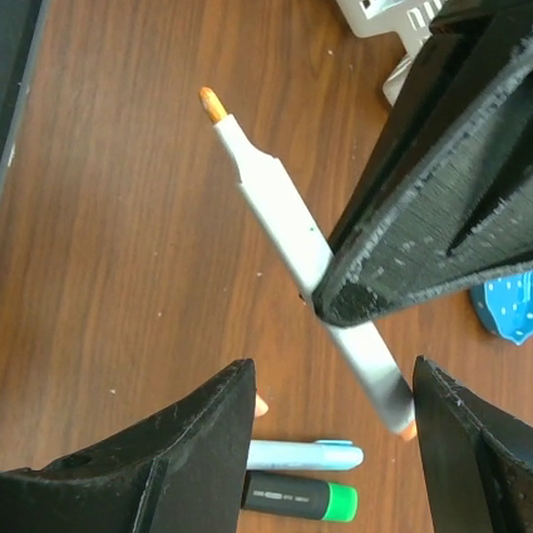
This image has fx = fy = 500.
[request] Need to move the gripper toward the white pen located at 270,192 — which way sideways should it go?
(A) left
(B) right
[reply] A
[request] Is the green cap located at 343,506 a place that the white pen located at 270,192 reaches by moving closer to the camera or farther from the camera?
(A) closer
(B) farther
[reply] B
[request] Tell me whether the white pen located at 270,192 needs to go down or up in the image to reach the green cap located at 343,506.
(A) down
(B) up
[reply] A
